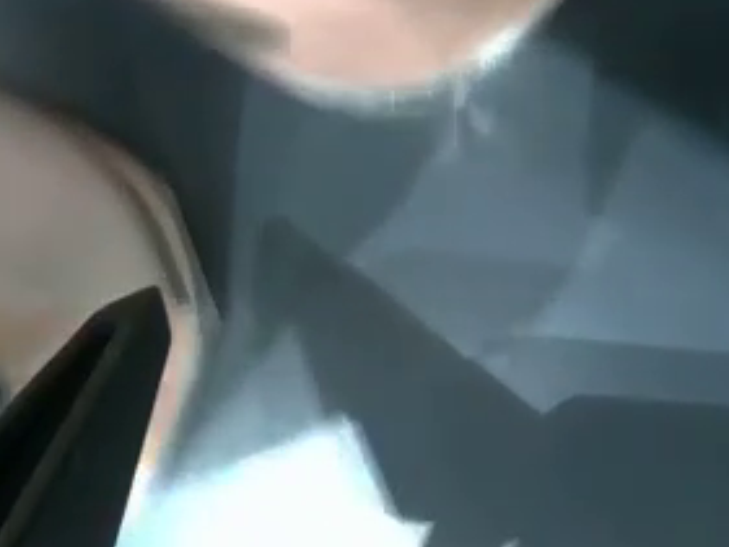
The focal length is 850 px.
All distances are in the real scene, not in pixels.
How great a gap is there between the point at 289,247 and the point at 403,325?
0.090ft

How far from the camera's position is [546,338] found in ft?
0.454

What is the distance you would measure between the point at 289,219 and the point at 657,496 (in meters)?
0.081

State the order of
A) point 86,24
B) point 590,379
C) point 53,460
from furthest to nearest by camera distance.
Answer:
point 86,24
point 590,379
point 53,460

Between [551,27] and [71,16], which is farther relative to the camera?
[71,16]

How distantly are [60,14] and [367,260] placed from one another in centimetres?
9.0

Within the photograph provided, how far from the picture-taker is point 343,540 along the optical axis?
0.157 metres

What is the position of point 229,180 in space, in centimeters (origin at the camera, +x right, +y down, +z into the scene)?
(-2.6, -1.7, 16.8)

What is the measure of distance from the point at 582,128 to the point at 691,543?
0.068 m

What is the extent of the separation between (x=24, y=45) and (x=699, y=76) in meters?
0.140

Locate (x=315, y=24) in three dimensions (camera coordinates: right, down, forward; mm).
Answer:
(-7, -35, 125)

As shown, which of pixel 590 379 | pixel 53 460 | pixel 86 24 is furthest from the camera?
pixel 86 24

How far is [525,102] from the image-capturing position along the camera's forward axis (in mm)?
144

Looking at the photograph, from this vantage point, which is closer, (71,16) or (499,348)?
(499,348)

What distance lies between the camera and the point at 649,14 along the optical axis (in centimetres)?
13.7

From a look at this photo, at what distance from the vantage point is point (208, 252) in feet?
0.558

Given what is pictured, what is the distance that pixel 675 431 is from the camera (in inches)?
5.10

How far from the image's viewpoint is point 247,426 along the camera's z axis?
6.52 inches

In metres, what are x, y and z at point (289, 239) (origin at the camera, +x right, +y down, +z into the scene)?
(-0.014, -0.006, 0.162)

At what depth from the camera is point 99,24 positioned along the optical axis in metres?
0.185

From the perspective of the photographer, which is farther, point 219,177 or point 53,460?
point 219,177

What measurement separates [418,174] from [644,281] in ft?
0.139

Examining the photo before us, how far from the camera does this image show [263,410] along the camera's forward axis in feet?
0.538
